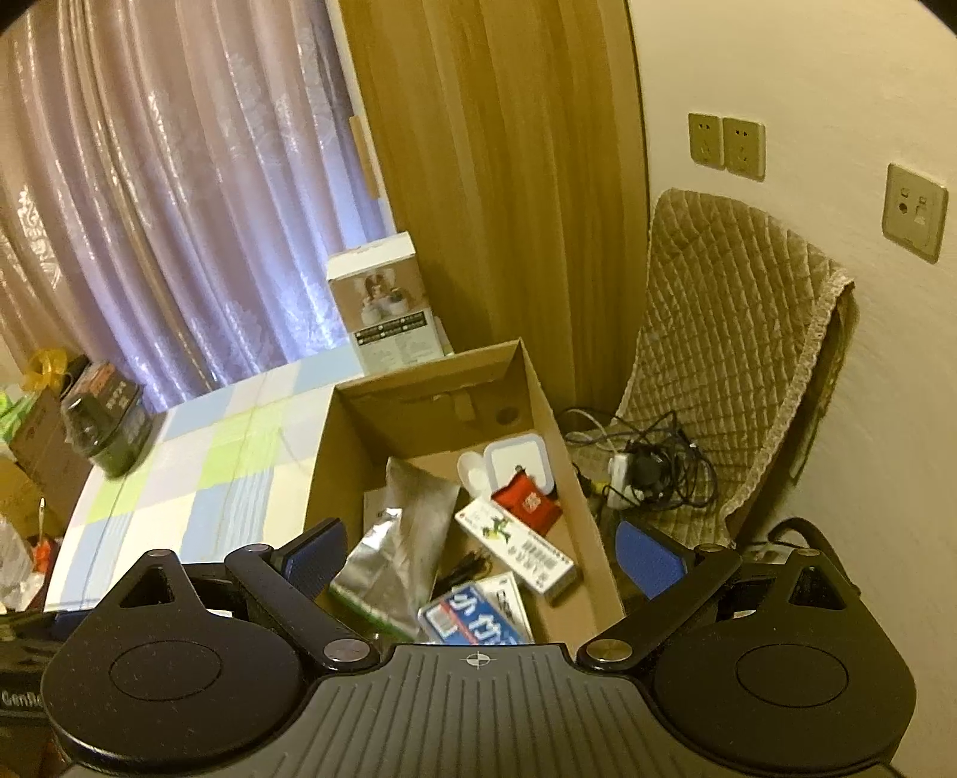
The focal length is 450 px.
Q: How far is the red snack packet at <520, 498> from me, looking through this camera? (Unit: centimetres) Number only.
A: 42.6
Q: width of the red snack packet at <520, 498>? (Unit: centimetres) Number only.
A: 3.5
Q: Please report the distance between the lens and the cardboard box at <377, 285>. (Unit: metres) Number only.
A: 0.613
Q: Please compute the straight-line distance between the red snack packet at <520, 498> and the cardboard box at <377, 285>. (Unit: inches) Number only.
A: 14.6
